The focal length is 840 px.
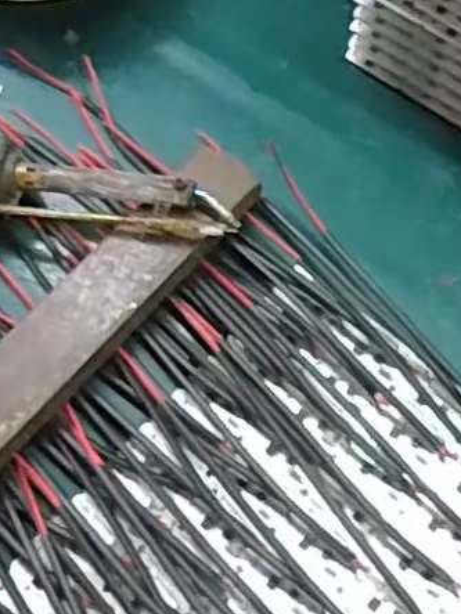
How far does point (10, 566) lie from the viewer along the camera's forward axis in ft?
1.109

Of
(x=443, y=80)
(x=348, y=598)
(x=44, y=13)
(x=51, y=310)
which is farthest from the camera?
(x=44, y=13)

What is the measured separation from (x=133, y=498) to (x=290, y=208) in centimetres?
14.9

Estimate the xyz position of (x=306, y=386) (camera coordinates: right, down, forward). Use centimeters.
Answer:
(3.3, 3.4, 36.3)

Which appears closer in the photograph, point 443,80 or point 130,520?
point 130,520

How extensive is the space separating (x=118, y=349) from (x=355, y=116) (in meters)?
0.169

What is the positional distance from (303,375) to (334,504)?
56 millimetres

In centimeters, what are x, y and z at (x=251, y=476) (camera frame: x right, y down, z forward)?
(0.9, 7.0, 34.7)

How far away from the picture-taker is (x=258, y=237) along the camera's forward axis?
1.270ft

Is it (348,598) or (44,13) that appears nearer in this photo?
(348,598)

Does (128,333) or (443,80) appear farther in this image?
(443,80)

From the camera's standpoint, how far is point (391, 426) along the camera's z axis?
1.164ft

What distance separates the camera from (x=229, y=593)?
1.084ft

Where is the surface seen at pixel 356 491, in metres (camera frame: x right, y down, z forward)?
(0.052, 0.076, 0.344)

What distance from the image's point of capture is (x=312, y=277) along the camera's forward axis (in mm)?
380

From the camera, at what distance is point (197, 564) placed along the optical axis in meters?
0.335

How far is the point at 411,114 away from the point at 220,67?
102mm

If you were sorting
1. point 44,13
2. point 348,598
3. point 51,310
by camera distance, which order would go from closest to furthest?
point 348,598, point 51,310, point 44,13

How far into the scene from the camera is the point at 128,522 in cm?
33.9

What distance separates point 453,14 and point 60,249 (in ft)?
0.684

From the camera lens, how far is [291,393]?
1.190 ft

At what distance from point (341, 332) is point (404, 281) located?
0.039 metres

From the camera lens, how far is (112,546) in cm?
33.5
